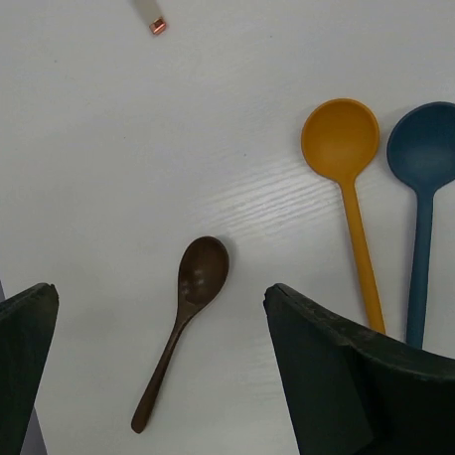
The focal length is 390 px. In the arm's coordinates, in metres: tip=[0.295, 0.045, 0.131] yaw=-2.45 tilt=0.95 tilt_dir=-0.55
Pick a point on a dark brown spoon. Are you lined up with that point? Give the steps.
Dark brown spoon: at (203, 273)
Spot straight below the gripper: (240, 265)
Offset right in the picture: about -0.020 m
Offset up in the picture: about -0.004 m
Picture right, in the arm's axes = (cos(yaw), sin(yaw)) = (cos(-2.45), sin(-2.45)) = (-0.770, -0.638)
Picture up, in the arm's axes = (-sin(yaw), cos(yaw)) = (0.638, -0.770)
Move = offset right * picture right + offset up * picture up = -0.020 * (-0.770, -0.638) + (-0.004) * (0.638, -0.770) = (0.013, 0.016) m
New position = tip + move = (0.295, 0.045) + (0.013, 0.016) = (0.308, 0.061) m
Length of the move = sqrt(0.013^2 + 0.016^2) = 0.021 m
Lined up (within 0.02 m)? 0.021 >= 0.02, so no
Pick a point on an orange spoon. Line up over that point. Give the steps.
Orange spoon: at (340, 136)
Spot straight below the gripper: (240, 265)
Offset right in the picture: about 0.063 m
Offset up in the picture: about 0.075 m
Picture right, in the arm's axes = (cos(yaw), sin(yaw)) = (cos(-2.45), sin(-2.45)) = (-0.770, -0.638)
Picture up, in the arm's axes = (-sin(yaw), cos(yaw)) = (0.638, -0.770)
Move = offset right * picture right + offset up * picture up = 0.063 * (-0.770, -0.638) + 0.075 * (0.638, -0.770) = (-0.001, -0.098) m
New position = tip + move = (0.295, 0.045) + (-0.001, -0.098) = (0.294, -0.053) m
Length of the move = sqrt((-0.001)^2 + (-0.098)^2) = 0.098 m
Already lined up (within 0.02 m)? 0.098 >= 0.02, so no
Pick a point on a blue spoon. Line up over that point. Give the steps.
Blue spoon: at (434, 141)
Spot straight below the gripper: (240, 265)
Offset right in the picture: about 0.108 m
Offset up in the picture: about 0.068 m
Picture right, in the arm's axes = (cos(yaw), sin(yaw)) = (cos(-2.45), sin(-2.45)) = (-0.770, -0.638)
Picture up, in the arm's axes = (-sin(yaw), cos(yaw)) = (0.638, -0.770)
Move = offset right * picture right + offset up * picture up = 0.108 * (-0.770, -0.638) + 0.068 * (0.638, -0.770) = (-0.040, -0.121) m
New position = tip + move = (0.295, 0.045) + (-0.040, -0.121) = (0.255, -0.076) m
Length of the move = sqrt((-0.040)^2 + (-0.121)^2) = 0.127 m
Already lined up (within 0.02 m)? 0.127 >= 0.02, so no
